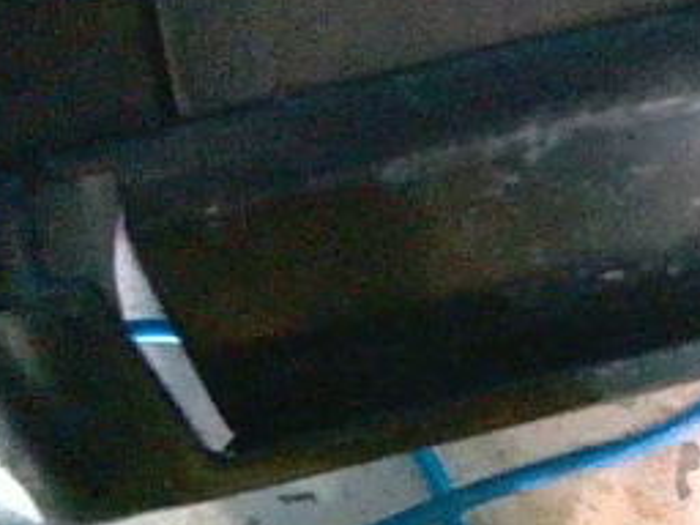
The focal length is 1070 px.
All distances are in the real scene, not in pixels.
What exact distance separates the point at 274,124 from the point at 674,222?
22 millimetres

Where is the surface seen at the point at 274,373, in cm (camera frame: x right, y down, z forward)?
(-0.4, 0.6, 6.0)

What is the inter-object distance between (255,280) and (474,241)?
0.011 meters

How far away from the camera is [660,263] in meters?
0.059

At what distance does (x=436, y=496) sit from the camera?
0.311 ft

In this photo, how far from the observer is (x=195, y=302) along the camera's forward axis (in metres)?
0.055

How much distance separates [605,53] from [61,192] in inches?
1.04

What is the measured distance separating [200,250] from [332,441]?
0.62 inches

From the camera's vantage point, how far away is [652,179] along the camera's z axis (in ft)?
0.176

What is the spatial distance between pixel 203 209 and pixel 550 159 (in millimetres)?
17

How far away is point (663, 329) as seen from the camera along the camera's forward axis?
0.061 meters

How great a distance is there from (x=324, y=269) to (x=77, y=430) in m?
0.015

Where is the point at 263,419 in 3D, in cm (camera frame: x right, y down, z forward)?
(-0.5, 0.9, 6.3)

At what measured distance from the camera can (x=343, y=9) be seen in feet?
0.307

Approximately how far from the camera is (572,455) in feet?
0.309

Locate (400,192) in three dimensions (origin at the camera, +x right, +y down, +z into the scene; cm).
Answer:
(0.3, -0.3, 5.2)

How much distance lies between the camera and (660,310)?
2.39 inches

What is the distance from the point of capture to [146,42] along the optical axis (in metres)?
0.093
